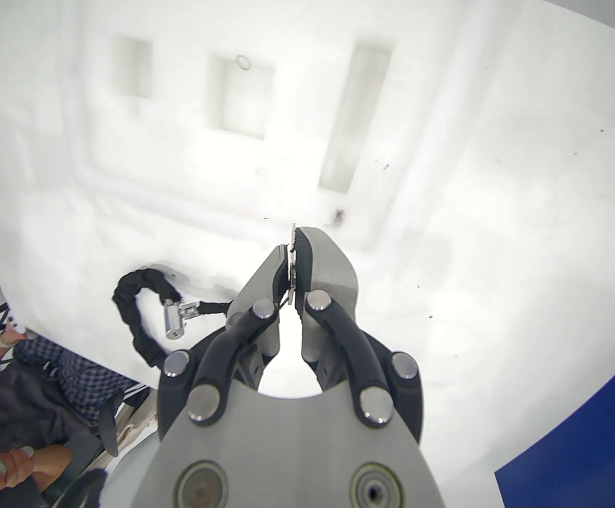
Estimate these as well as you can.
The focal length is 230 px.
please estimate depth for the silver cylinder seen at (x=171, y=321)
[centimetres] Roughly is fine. 24
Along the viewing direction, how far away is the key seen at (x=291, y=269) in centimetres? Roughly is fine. 12
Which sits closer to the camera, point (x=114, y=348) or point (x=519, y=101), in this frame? point (x=519, y=101)
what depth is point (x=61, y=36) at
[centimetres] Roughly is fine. 16
